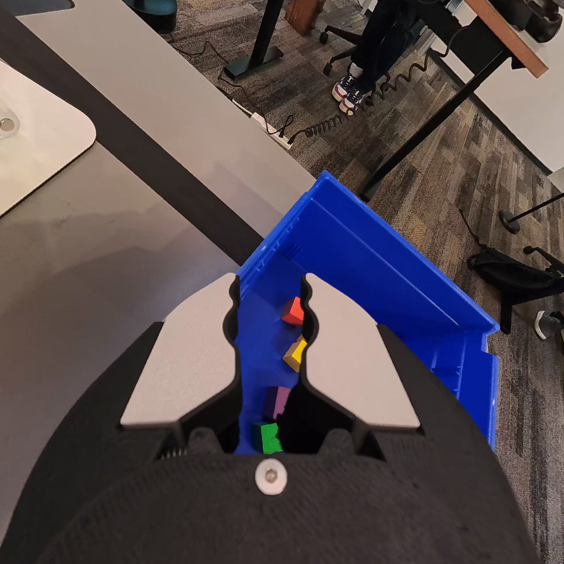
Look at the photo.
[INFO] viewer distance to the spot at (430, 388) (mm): 71
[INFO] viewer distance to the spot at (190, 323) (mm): 91
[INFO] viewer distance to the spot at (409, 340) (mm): 304
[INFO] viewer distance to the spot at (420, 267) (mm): 238
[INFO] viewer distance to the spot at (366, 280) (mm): 273
